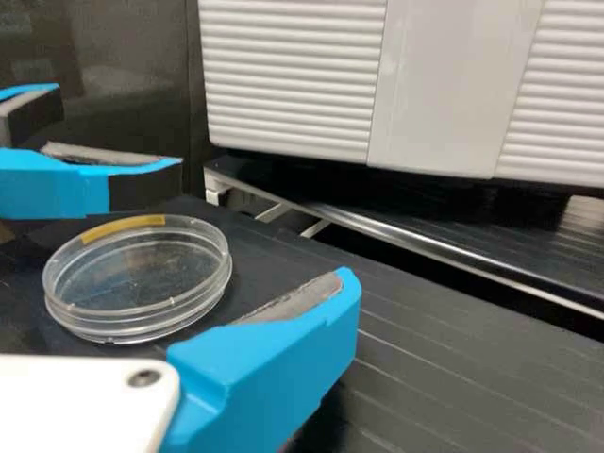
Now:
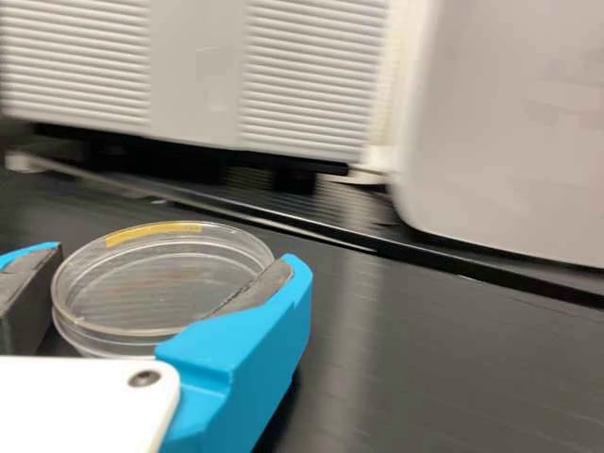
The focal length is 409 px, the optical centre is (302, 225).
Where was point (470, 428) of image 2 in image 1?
out of view
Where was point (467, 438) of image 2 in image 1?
out of view
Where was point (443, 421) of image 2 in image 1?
out of view
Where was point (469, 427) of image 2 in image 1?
out of view
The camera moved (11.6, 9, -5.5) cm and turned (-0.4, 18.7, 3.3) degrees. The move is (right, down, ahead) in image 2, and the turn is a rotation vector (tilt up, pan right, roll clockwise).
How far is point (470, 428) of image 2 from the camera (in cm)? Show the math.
In image 1: out of view, so can't triangulate
Depth by eye ≈ 12.3 cm
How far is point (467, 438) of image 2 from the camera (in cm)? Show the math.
In image 1: out of view, so can't triangulate
Depth by eye ≈ 12.0 cm
